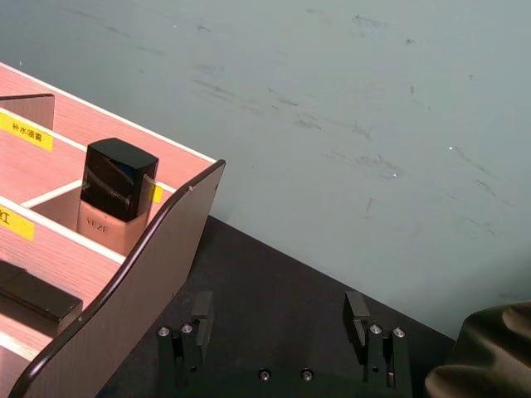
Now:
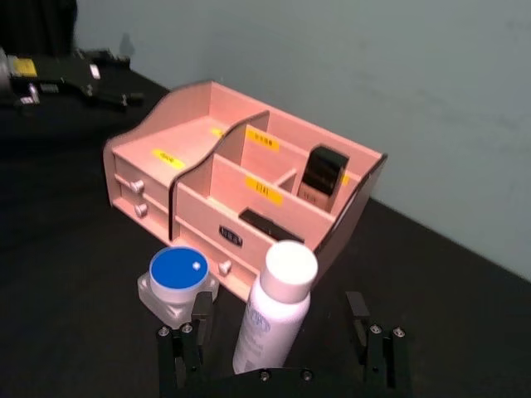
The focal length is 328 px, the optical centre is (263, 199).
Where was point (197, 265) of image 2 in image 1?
out of view
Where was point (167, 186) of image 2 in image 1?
out of view
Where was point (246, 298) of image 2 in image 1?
out of view
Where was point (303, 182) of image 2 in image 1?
[82, 199]
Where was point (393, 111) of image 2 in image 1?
[240, 115]
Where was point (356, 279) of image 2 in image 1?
hidden
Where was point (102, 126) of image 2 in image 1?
out of view
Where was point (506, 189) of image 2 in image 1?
[362, 206]
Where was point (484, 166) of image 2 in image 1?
[339, 180]
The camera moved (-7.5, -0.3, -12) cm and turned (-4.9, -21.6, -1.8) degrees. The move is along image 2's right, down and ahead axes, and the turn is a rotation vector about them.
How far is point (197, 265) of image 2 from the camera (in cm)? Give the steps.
Match in image 1: out of view, so can't triangulate
Depth ≈ 30.8 cm
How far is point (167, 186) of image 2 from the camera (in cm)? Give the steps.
Match in image 1: out of view, so can't triangulate
Depth ≈ 35.4 cm
